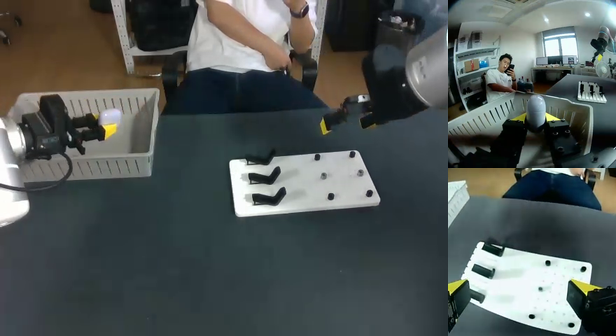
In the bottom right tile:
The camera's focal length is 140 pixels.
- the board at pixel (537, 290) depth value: 278 mm
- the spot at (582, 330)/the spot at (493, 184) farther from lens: the spot at (493, 184)
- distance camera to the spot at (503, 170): 1951 mm
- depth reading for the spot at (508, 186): 1709 mm
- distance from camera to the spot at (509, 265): 315 mm
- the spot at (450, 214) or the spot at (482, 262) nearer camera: the spot at (482, 262)
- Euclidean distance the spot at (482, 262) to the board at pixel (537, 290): 156 mm
